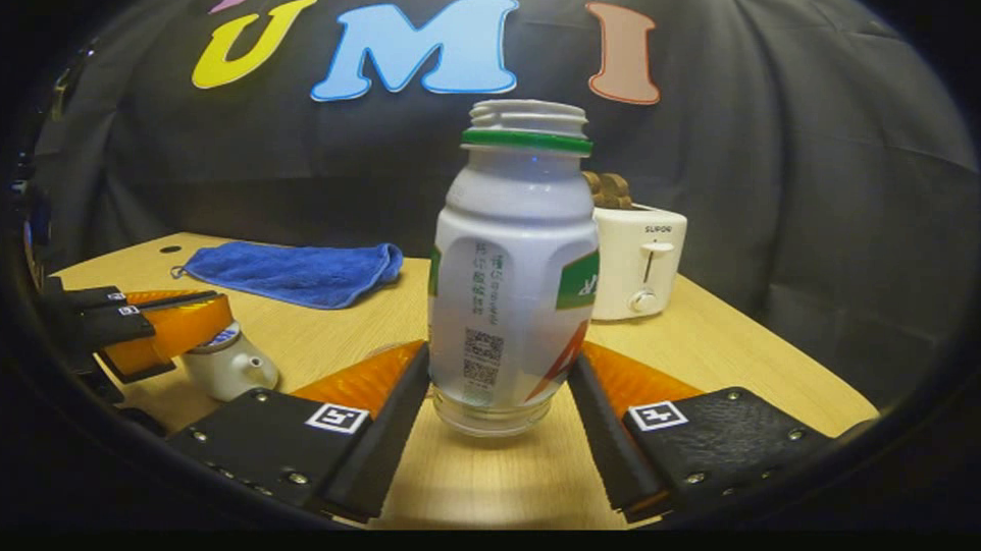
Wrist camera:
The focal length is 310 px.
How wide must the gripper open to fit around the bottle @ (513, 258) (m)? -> Approximately 0.055 metres
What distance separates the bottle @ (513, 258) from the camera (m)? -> Approximately 0.087 metres
